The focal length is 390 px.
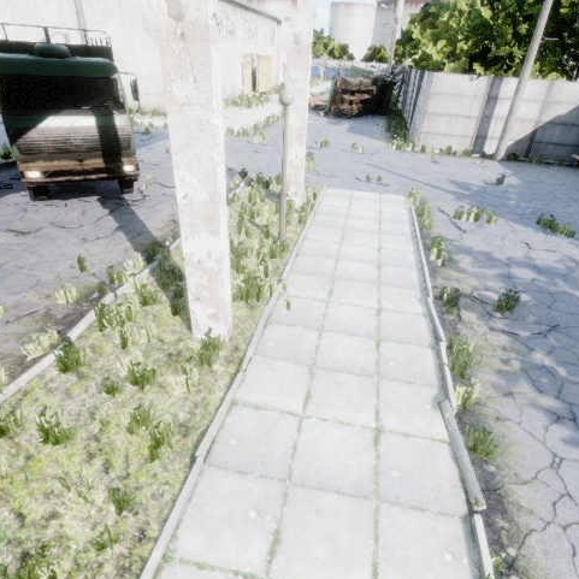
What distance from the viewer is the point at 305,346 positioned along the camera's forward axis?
6.43 meters

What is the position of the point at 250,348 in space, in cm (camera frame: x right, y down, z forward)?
(-61, 95, 610)

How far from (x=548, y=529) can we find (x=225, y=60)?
41.3 meters

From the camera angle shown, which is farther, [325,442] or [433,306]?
[433,306]

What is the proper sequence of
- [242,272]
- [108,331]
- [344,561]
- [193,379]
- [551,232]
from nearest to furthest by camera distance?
[344,561] < [193,379] < [108,331] < [242,272] < [551,232]

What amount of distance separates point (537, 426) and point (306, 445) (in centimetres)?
321

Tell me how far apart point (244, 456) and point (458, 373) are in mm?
3565

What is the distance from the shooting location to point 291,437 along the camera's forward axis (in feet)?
15.8

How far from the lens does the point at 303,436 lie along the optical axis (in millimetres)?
4850

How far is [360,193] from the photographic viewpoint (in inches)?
560

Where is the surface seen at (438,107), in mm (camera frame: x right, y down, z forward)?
(7954, -9600, 20810)

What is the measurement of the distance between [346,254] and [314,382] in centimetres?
463

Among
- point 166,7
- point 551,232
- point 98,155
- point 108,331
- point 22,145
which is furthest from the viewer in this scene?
point 551,232

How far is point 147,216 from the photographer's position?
11.3 metres

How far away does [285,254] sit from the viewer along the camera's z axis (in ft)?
31.1

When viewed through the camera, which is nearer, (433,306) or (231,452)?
(231,452)

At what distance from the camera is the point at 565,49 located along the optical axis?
19.9 metres

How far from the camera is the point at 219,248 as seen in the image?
5.58m

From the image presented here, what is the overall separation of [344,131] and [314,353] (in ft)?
76.6

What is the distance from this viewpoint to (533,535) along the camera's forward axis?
387cm

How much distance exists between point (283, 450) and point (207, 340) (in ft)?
8.20

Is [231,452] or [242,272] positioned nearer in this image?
[231,452]

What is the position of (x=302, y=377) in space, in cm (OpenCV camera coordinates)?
(21, 134, 577)
